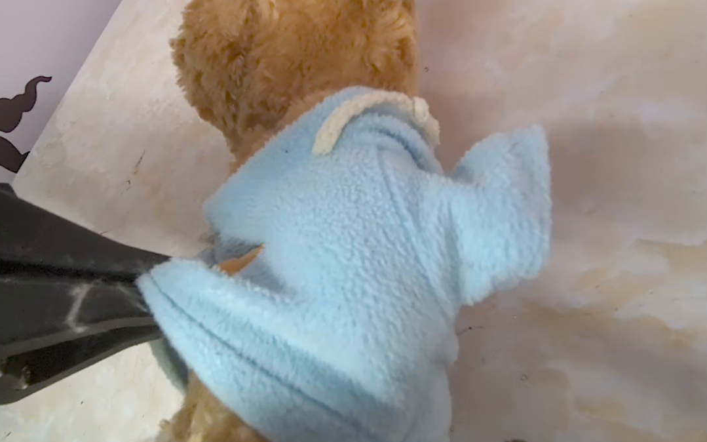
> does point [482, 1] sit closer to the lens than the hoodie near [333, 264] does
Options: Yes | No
No
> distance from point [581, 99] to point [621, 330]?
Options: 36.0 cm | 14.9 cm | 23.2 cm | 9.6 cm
9.6 cm
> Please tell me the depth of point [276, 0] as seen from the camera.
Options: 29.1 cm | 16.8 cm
16.8 cm
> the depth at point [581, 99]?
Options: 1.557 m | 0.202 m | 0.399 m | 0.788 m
0.202 m
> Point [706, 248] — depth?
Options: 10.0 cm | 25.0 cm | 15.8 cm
15.8 cm
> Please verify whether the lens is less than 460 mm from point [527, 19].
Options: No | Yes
Yes
